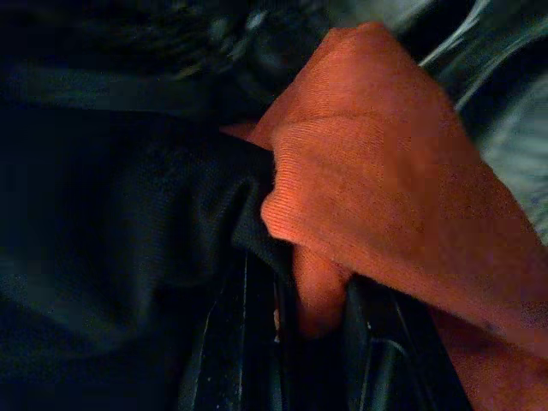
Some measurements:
Calculate the distance from the surface at (478, 88) to the surface at (479, 104).
Roughly 0.016m
Q: distance between the surface at (475, 102) and the surface at (477, 98)?
Roughly 0.003m
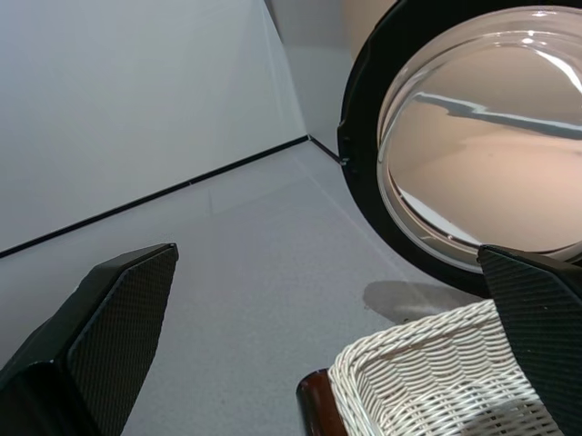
Calculate the distance from the surface at (179, 54) to the surface at (176, 240).
Roughly 0.827m
Q: distance between the surface at (23, 89) and the surface at (427, 143)?
Roughly 1.765m
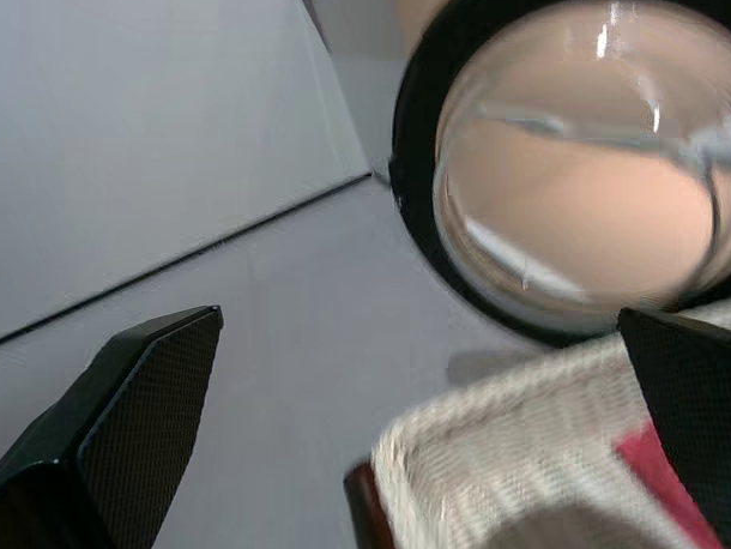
Calculate the distance from the surface at (177, 283) to the surface at (488, 155).
Roughly 1.487m
Q: distance between the surface at (142, 287) and the surface at (572, 494)?
Roughly 1.764m
